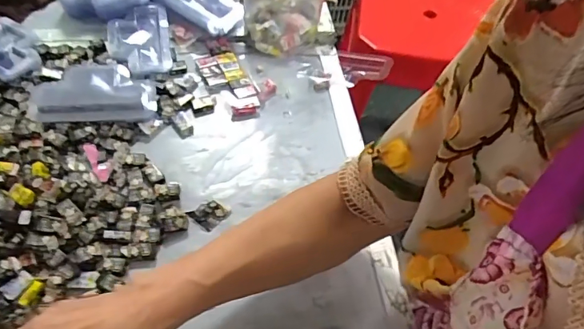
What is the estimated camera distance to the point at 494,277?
0.278 m

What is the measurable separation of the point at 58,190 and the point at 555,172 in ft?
1.371

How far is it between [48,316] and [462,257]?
0.301m

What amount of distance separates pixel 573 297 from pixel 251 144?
1.214ft

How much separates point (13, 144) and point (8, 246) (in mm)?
132

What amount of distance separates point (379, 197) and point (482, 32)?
133 mm

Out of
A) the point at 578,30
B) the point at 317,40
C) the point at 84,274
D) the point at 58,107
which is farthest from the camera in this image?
the point at 317,40

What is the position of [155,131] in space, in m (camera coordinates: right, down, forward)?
(-0.159, -0.037, 0.527)

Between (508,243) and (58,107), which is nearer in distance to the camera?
(508,243)

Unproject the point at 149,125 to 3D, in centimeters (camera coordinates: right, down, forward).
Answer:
(-16.6, -4.4, 52.7)

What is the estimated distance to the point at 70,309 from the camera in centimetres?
32.1

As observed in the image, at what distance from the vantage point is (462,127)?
0.286 meters

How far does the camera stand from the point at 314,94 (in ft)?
2.006

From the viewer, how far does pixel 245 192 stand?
1.641ft

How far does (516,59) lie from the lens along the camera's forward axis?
26.5cm

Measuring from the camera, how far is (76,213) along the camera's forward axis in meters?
0.436

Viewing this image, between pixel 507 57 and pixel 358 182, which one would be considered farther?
pixel 358 182

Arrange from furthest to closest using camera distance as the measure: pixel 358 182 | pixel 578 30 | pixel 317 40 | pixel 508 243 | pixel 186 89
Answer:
1. pixel 317 40
2. pixel 186 89
3. pixel 358 182
4. pixel 508 243
5. pixel 578 30

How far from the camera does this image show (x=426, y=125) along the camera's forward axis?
319 mm

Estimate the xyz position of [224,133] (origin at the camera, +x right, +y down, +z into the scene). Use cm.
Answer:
(-8.2, -3.5, 54.8)

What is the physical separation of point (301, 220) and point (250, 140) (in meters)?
0.190

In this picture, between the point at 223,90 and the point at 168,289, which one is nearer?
the point at 168,289

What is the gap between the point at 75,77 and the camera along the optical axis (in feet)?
1.718
